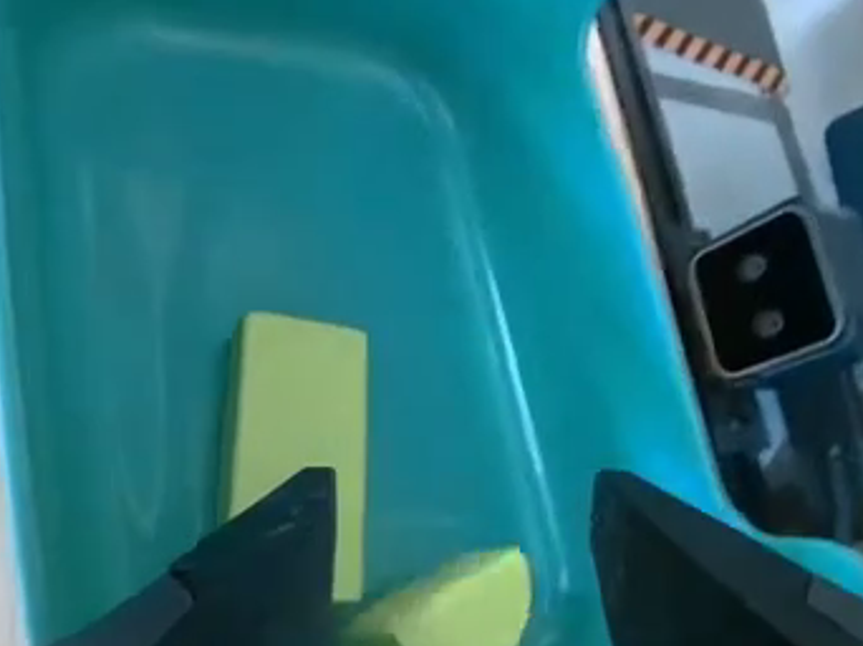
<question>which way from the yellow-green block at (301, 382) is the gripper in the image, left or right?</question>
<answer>Right</answer>
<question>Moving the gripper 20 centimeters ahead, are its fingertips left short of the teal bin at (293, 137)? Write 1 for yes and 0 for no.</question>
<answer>0</answer>
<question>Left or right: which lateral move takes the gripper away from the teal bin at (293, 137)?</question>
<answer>Right</answer>
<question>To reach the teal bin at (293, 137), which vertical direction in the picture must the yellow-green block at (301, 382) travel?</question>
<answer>Up</answer>
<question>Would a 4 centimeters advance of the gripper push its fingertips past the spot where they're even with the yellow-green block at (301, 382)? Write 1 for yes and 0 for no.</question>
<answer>0</answer>
